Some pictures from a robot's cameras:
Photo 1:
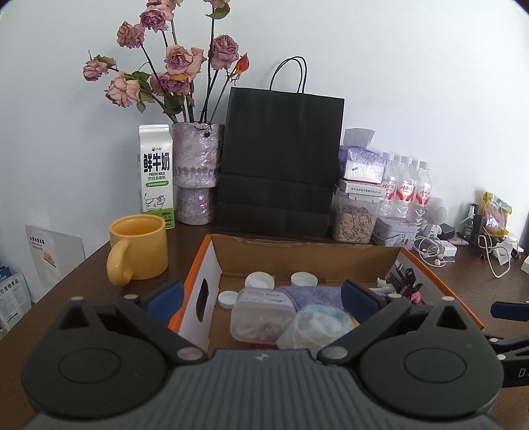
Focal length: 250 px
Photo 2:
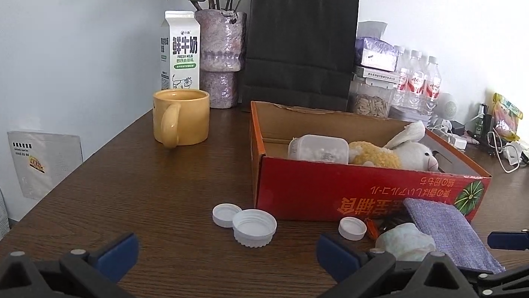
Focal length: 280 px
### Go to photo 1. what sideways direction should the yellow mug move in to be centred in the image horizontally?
right

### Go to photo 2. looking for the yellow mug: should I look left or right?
left

